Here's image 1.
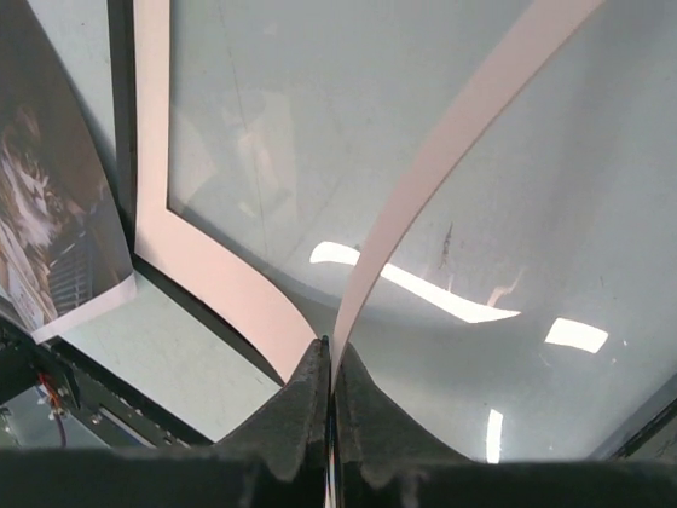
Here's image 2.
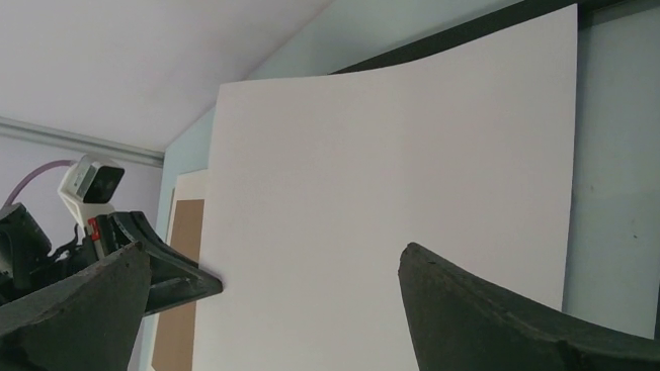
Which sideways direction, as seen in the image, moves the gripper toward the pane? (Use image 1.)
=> right
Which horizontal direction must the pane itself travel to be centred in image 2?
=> left
